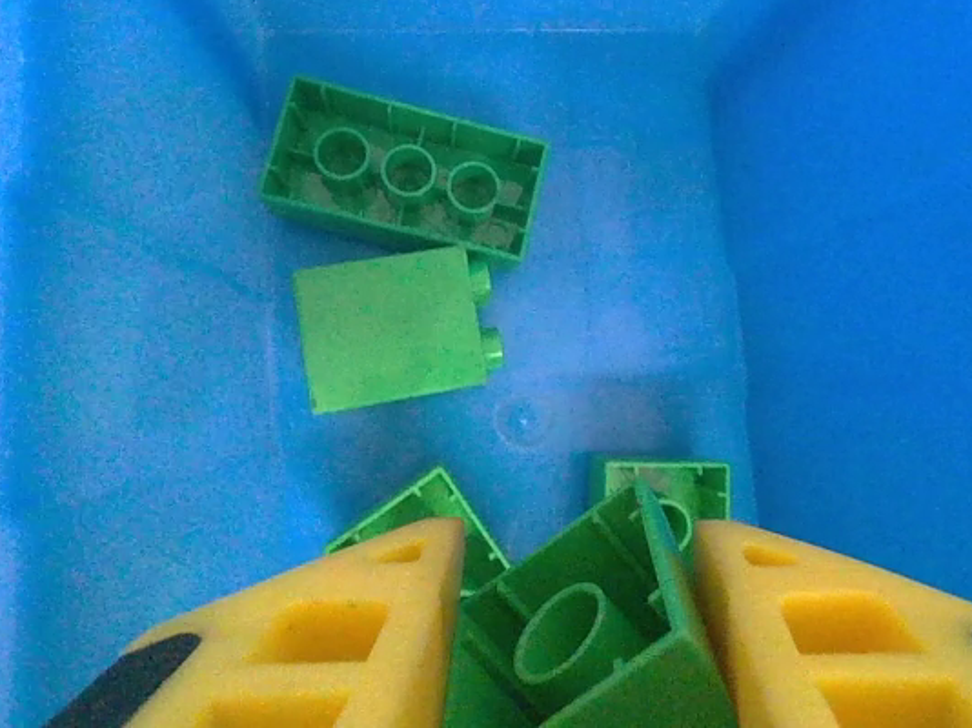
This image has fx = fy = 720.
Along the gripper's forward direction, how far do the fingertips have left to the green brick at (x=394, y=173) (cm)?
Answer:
10.2 cm
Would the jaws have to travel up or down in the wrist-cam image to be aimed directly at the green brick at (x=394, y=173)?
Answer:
Up
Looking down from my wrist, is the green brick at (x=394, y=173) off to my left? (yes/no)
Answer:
Yes
